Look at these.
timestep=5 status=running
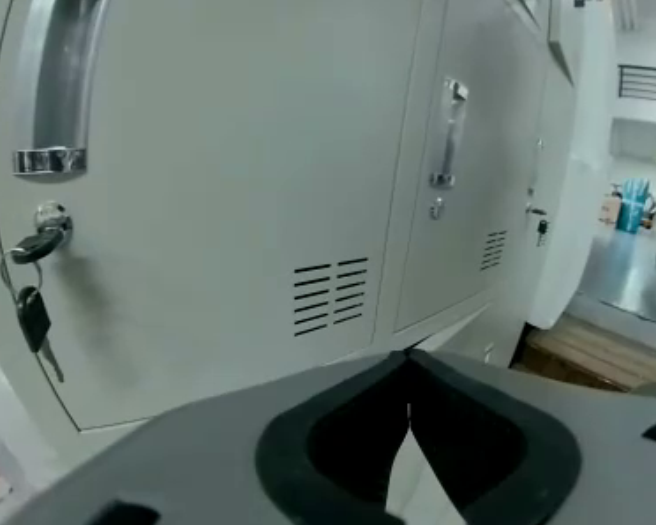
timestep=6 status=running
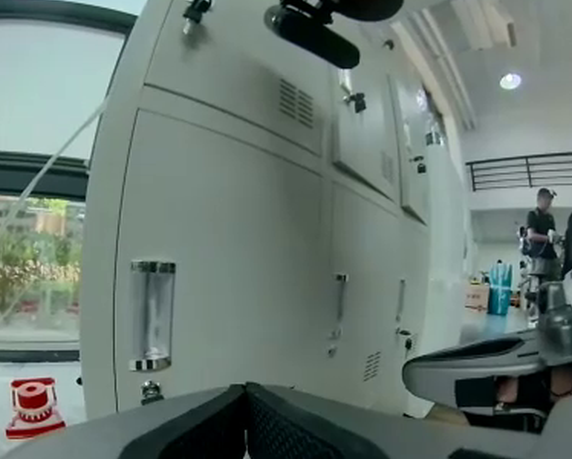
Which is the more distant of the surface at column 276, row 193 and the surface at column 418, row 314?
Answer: surface at column 418, row 314
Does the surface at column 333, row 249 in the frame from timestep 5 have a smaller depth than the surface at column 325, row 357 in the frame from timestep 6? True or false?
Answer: true
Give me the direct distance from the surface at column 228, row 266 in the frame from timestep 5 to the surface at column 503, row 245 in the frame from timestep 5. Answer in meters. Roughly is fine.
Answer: 0.40
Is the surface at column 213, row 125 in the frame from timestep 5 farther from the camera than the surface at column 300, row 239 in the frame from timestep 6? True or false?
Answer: false
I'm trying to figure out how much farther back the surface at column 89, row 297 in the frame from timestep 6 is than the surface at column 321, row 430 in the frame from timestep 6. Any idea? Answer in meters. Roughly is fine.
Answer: 0.08
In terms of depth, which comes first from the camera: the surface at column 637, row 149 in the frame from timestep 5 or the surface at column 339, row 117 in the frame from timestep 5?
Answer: surface at column 339, row 117 in the frame from timestep 5
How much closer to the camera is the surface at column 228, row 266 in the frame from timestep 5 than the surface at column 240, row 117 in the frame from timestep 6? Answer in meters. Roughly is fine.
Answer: 0.10
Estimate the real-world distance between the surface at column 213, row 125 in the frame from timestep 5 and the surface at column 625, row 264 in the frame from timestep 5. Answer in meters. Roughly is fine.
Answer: 2.07
